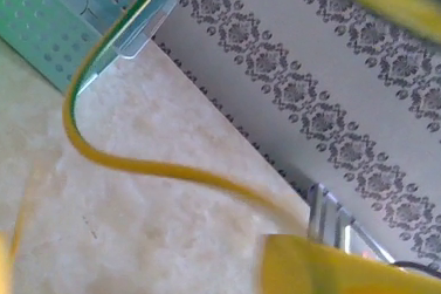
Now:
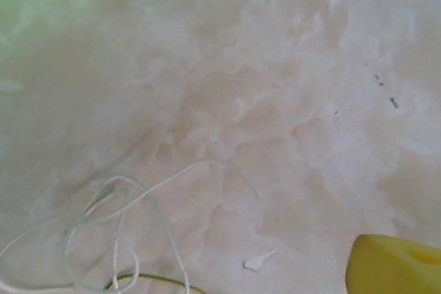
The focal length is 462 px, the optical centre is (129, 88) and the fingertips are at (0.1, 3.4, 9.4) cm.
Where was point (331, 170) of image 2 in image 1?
[57, 278]
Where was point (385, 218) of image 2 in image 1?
out of view
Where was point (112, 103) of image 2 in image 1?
out of view
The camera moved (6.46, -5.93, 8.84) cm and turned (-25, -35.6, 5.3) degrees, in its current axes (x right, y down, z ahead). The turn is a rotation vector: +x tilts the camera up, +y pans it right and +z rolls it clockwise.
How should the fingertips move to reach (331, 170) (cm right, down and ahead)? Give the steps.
Match in image 1: (57, 278)
Lens distortion: small
Corrected for the turn = (57, 278) rotated by (25, 35.6, -5.3) degrees = (370, 61)
Disparity in y = 61 − 170 = -109 px
Pixels from centre = 61 − 88 = -27 px
Depth = (focal length × move down − pixels from centre × move ahead) ÷ disparity = (462 × (-5.93) − (-27) × 8.84) ÷ (-109) = (-2739.66 − (-238.68)) ÷ (-109) = -2500.98 ÷ (-109) = 22.9 cm
Right of the camera = (x − centre x) × depth ÷ focal length = (331 − 129) × 22.9 ÷ 462 = 10.0 cm
Down from the camera = (y − centre y) × depth ÷ focal length = (170 − 88) × 22.9 ÷ 462 = 4.1 cm
Offset = (right, down, depth) − fingertips = (10.0, 4.1, 22.9) − (0.1, 3.4, 9.4) = (9.9, 0.7, 13.5) cm
Would closing now pinch that exact spot? no
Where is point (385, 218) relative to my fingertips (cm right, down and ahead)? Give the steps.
Match in image 1: out of view, so can't triangulate
Depth by eye ≈ 22.7 cm
Right of the camera ≈ 12.8 cm
Down from the camera ≈ 6.5 cm
Offset = (right, down, depth) − fingertips = (12.8, 6.5, 22.7) − (0.1, 3.4, 9.4) = (12.7, 3.1, 13.3) cm
Would closing now pinch that exact spot? no
